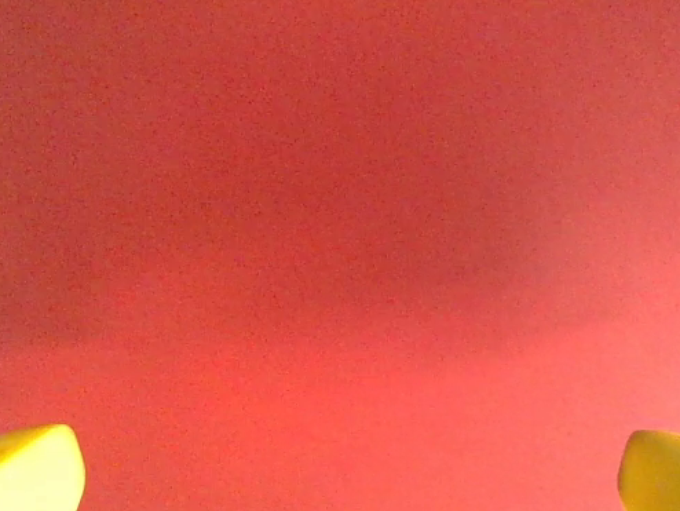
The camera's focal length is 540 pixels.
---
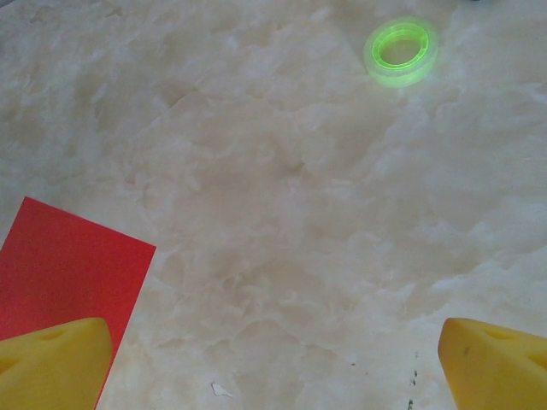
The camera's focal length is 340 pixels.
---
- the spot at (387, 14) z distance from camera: 0.24 meters.
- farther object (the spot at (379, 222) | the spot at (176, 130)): The spot at (176, 130).
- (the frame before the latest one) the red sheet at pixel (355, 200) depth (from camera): 0.11 meters.
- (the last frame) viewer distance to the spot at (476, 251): 0.18 meters.
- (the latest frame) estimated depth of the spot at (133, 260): 0.27 meters.
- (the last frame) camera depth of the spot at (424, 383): 0.17 meters.
